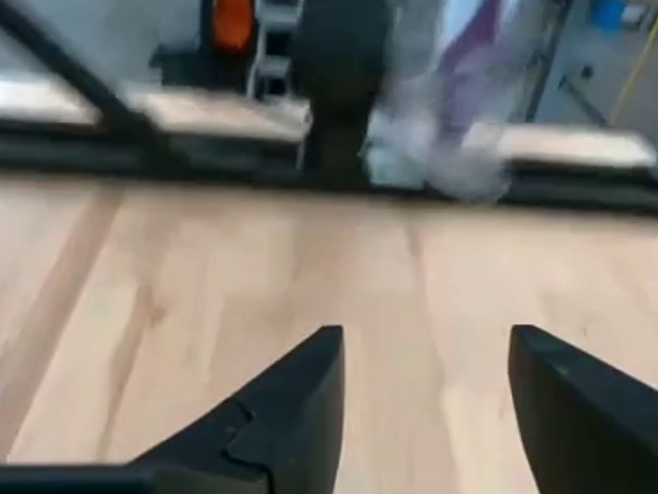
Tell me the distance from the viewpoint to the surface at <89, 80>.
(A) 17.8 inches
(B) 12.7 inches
A

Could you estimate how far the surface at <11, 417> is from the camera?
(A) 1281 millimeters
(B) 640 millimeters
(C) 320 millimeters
C

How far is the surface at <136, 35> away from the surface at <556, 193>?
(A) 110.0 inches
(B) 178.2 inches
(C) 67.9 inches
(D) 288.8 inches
A

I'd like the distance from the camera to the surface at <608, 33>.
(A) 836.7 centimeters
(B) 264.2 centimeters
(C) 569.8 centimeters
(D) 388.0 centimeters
D

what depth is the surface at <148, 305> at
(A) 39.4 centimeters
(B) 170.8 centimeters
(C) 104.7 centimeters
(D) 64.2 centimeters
A

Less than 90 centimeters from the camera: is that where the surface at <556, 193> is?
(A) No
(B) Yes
B

